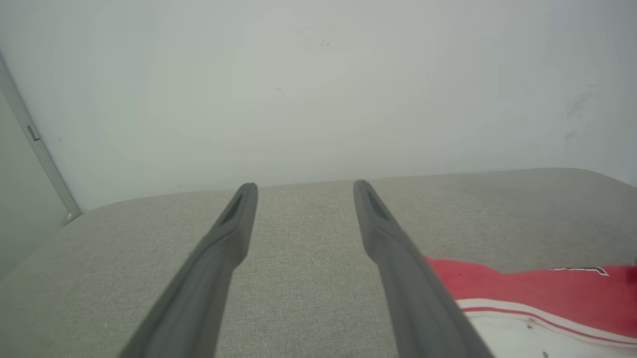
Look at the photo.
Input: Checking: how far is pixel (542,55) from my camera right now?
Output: 58.0 centimetres
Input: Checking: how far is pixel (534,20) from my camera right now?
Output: 54.2 centimetres
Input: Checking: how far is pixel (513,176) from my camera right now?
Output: 48.3 centimetres
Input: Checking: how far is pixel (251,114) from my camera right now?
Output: 57.3 centimetres
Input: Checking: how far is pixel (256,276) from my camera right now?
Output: 27.4 centimetres
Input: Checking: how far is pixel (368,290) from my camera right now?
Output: 25.4 centimetres
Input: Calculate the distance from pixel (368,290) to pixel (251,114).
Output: 46.0 centimetres
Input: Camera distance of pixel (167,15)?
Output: 47.1 centimetres
